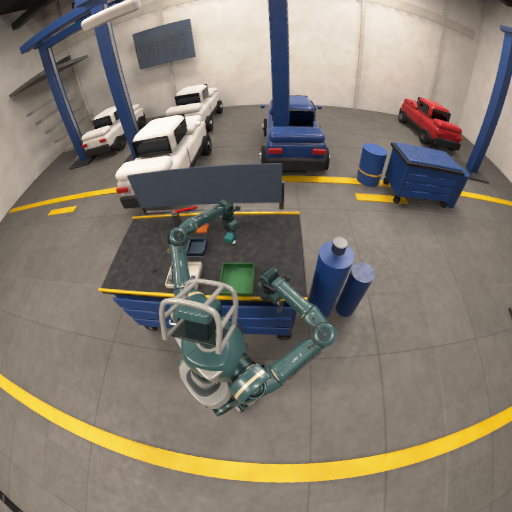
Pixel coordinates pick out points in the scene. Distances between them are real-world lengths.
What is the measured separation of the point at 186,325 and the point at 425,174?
10.447 feet

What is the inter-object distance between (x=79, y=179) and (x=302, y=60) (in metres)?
6.011

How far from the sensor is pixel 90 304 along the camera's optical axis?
2.223m

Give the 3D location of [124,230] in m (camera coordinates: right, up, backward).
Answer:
(-1.744, 0.338, -2.917)

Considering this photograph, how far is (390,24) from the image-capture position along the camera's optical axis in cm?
349.1

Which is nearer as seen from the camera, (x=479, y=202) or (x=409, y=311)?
(x=409, y=311)

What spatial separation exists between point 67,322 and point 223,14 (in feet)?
22.765

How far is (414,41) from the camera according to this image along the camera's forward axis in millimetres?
3666

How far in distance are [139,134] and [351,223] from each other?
2.957 meters

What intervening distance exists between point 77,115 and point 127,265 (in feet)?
26.610

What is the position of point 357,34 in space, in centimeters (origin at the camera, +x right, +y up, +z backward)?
(253.4, 553.0, -394.8)

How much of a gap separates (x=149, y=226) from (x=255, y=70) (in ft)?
18.648

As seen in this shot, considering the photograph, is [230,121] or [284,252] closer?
[284,252]

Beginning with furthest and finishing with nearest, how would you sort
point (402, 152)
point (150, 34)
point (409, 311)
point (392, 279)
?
1. point (150, 34)
2. point (402, 152)
3. point (392, 279)
4. point (409, 311)

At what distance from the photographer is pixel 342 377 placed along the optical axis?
1.690 m

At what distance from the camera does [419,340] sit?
1786 millimetres

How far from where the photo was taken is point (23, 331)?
1973mm

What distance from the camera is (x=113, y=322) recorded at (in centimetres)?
208.9

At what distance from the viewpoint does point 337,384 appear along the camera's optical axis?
165.9 cm

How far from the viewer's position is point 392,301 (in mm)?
2066

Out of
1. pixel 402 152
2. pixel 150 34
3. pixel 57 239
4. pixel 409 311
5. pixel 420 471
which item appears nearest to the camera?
pixel 420 471

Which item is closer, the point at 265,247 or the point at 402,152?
the point at 265,247

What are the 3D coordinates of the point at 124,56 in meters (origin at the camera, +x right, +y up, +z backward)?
(-3.644, 5.529, -4.481)
